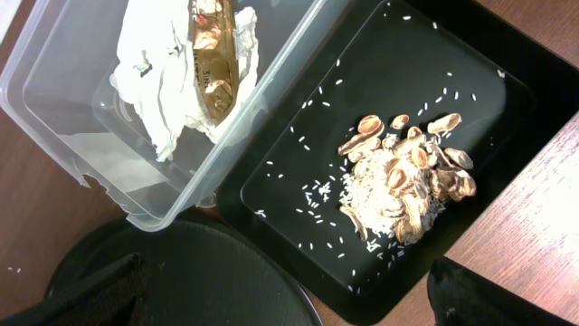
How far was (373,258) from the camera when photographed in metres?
0.289

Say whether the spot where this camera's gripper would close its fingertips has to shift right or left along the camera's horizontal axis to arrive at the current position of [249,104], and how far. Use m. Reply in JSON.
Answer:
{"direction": "left", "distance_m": 0.028}

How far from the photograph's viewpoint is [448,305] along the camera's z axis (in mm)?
83

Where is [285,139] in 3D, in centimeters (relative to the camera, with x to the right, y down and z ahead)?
(-0.2, -2.2, 29.7)

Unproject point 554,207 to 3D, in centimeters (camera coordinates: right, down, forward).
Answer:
(23.5, 4.0, 25.6)

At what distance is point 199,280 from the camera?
32.7 centimetres

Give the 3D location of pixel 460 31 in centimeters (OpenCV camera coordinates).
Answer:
(15.2, -11.4, 25.4)

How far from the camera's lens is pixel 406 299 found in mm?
288

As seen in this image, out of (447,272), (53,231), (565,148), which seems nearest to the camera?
(447,272)

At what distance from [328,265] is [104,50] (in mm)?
315

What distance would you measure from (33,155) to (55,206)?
7.0 cm

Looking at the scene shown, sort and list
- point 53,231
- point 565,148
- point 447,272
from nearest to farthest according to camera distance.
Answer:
point 447,272 → point 565,148 → point 53,231

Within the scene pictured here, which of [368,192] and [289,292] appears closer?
[368,192]

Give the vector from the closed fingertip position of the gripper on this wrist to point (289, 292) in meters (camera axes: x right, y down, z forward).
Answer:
(0.003, 0.102, 0.212)

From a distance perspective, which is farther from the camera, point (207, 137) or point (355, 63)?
point (207, 137)

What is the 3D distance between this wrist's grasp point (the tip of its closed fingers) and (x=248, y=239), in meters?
0.203

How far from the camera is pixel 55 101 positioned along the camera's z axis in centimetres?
27.4

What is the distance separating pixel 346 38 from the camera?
10.90 inches

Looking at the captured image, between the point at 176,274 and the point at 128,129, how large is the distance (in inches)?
6.76

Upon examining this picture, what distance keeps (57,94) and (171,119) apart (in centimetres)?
10.5

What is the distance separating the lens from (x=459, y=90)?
26.2 cm

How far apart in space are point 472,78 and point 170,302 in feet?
1.275

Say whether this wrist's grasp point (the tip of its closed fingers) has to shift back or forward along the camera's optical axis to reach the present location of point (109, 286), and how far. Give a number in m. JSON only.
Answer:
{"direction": "back", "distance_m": 0.020}

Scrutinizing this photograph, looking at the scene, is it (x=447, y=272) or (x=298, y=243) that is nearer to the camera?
(x=447, y=272)

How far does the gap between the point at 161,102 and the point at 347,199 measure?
0.692ft

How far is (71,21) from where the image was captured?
0.250 m

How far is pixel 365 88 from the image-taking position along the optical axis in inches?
10.96
